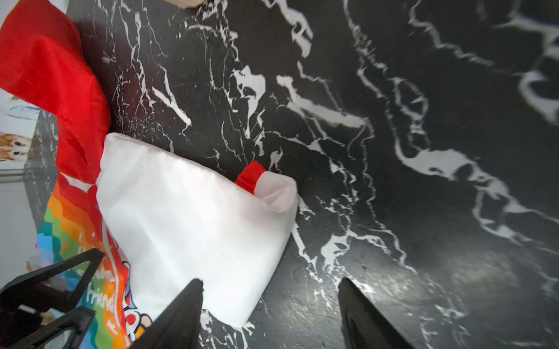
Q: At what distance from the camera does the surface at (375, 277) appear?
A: 0.130 meters.
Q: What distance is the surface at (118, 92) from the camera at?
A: 0.280 meters.
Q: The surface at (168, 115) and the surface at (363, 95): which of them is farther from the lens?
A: The surface at (168, 115).
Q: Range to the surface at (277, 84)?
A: 0.153 meters.
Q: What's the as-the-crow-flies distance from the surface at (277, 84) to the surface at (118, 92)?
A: 0.260 meters.
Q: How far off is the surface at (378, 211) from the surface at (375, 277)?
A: 0.042 meters.
